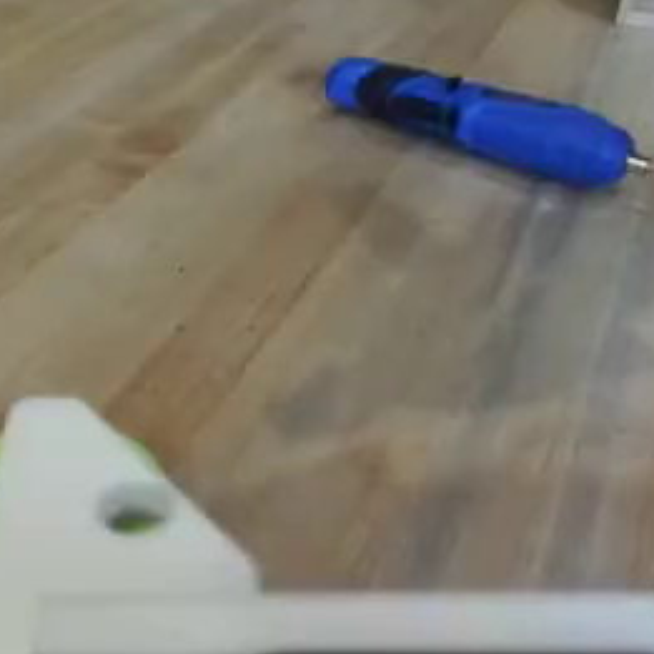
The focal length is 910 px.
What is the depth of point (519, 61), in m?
0.717
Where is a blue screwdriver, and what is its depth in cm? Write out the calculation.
Location: (547, 139)
Edge pixels: (485, 157), (504, 90)
Size in the image = √((504 - 485)² + (157 - 90)²) = 70 px
Real size ≈ 4.3 cm
Depth = focal length × real size / size in the image = 910 × 4.3 / 70 = 55.9 cm
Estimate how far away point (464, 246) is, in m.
0.508
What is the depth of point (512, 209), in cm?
54.0
